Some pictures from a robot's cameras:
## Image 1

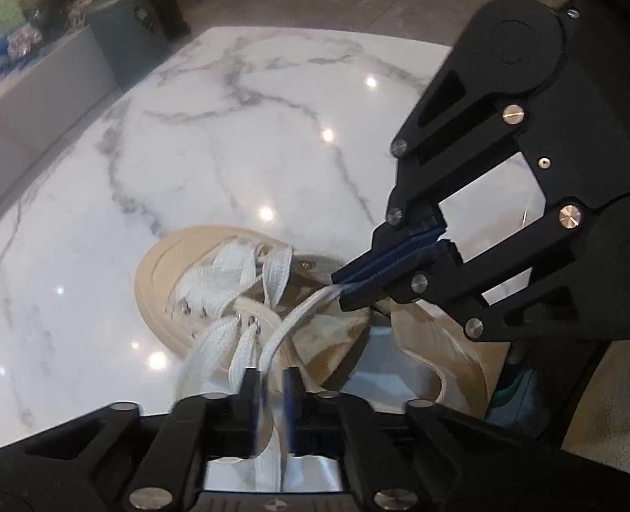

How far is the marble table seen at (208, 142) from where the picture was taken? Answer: Roughly 17.3 in.
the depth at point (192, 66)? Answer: Roughly 22.3 in.
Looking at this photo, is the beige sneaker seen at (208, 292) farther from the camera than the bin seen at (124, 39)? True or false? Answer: False.
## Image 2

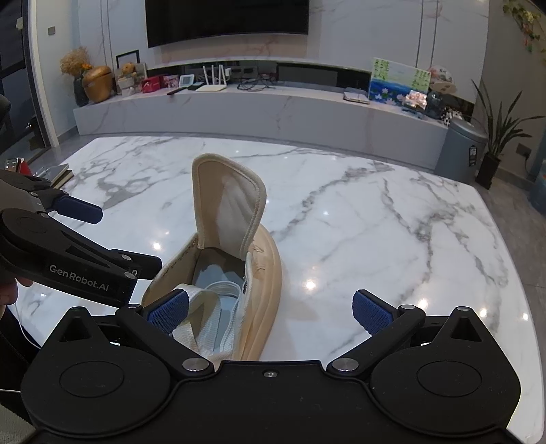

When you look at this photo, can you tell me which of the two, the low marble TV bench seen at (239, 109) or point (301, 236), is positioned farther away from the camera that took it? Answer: The low marble TV bench seen at (239, 109).
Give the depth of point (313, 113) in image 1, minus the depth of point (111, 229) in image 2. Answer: 3.2 in.
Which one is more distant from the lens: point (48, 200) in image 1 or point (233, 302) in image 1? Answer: Point (48, 200) in image 1.
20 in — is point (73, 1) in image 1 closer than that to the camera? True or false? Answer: False.
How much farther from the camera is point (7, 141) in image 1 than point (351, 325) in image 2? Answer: 34.1 in.
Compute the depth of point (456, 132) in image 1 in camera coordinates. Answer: Roughly 5.7 in.
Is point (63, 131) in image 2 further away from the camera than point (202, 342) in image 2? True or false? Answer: True.
